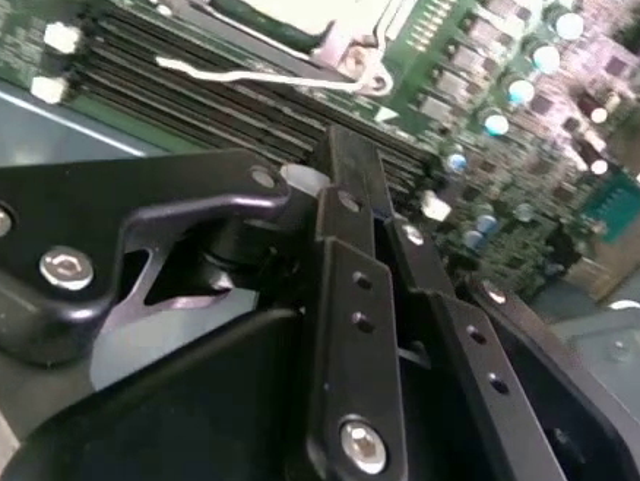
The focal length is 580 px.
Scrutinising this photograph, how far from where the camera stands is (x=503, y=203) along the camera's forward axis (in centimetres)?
24.2

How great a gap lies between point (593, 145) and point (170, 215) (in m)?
0.188

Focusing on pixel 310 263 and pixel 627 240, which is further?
pixel 627 240

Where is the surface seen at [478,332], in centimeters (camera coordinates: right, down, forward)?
(2.6, 1.5, 9.6)

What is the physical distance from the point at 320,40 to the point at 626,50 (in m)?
0.108

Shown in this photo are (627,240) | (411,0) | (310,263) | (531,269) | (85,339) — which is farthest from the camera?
(531,269)

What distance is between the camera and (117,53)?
0.661 ft

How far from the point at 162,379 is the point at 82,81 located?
168 mm

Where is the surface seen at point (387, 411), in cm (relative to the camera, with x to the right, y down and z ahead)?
(0.8, 2.0, 7.1)

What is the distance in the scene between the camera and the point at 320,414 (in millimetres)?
65

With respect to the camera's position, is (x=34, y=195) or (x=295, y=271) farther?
(x=295, y=271)

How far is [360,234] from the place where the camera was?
11.1 cm

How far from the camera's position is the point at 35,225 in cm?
7.6

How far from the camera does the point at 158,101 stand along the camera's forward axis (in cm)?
21.4

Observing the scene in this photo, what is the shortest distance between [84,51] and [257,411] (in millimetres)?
168

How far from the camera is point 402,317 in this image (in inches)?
4.14

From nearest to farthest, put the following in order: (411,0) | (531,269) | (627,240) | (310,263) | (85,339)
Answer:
(85,339) → (310,263) → (411,0) → (627,240) → (531,269)

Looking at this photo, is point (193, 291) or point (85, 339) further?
point (193, 291)

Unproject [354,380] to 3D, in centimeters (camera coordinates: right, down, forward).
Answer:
(0.4, 1.7, 7.2)

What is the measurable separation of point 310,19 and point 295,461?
160 millimetres

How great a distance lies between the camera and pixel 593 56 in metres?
0.205

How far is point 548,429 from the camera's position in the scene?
0.099 metres

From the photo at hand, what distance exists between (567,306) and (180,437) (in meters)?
0.221
